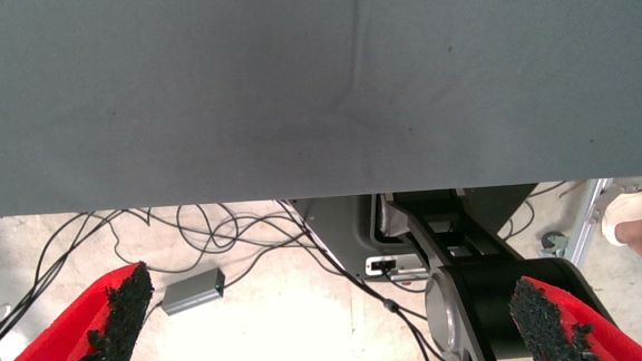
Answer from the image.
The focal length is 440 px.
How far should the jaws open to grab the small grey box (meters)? 0.10 m
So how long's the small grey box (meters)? 0.22 m
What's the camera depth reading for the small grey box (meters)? 1.40 m
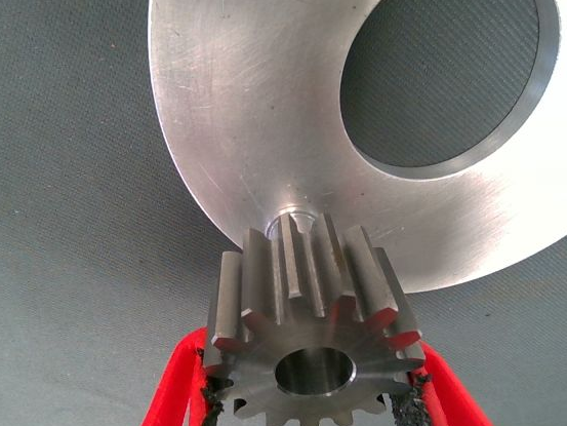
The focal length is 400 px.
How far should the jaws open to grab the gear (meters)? 0.04 m
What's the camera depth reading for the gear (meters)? 0.07 m
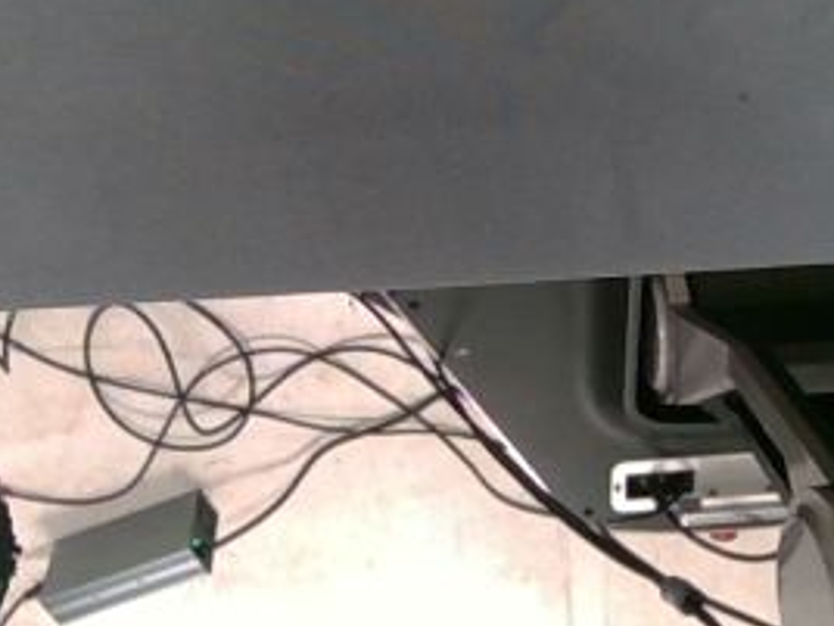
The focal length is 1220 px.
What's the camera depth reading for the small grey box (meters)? 1.40 m
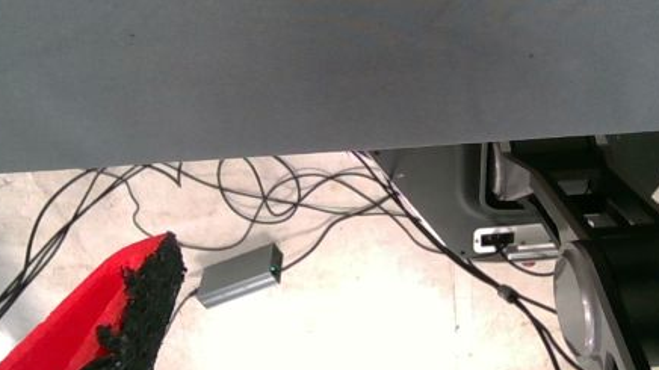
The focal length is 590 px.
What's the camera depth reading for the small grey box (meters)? 1.41 m
